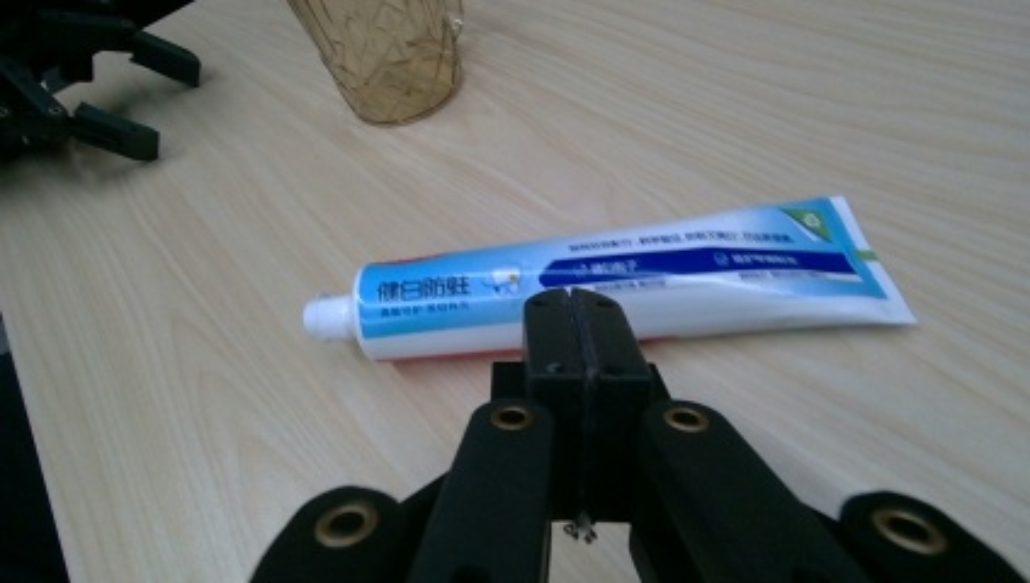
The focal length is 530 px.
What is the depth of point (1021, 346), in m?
0.165
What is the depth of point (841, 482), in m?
0.153
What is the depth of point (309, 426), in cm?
20.0
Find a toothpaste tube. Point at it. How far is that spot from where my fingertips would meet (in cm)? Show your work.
Where the fingertips would meet: at (555, 322), depth: about 11.2 cm
Toothpaste tube: at (763, 268), depth: about 17.8 cm
Forward = object depth - fingertip depth = 17.8 - 11.2 = 6.6 cm
Right of the fingertips: about 7.6 cm
Down from the fingertips: about -1.4 cm
Distance = sqrt(forward^2 + right^2 + down^2) = sqrt(6.6^2 + 7.6^2 + (-1.4)^2) = 10.2 cm
